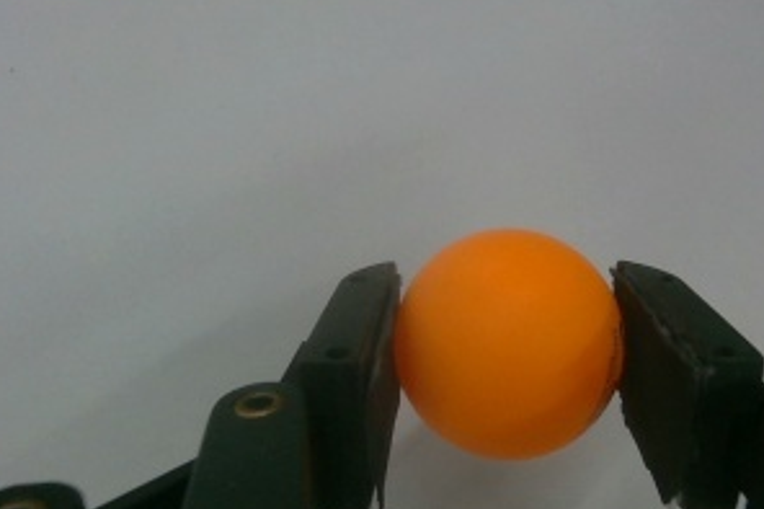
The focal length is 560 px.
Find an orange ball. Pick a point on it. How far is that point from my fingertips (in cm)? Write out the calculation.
Where the fingertips would meet: at (499, 311), depth ≈ 11.4 cm
Orange ball: at (509, 324), depth ≈ 7.2 cm
Forward = object depth - fingertip depth = 7.2 - 11.4 = -4.2 cm
Right of the fingertips ≈ -0.2 cm
Down from the fingertips ≈ -0.1 cm
Straight-line distance = √(forward² + right² + down²) = √((-4.2)² + (-0.2)² + (-0.1)²) = 4.2 cm
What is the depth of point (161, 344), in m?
0.142
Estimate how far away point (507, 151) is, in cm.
20.4
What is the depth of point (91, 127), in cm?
17.9
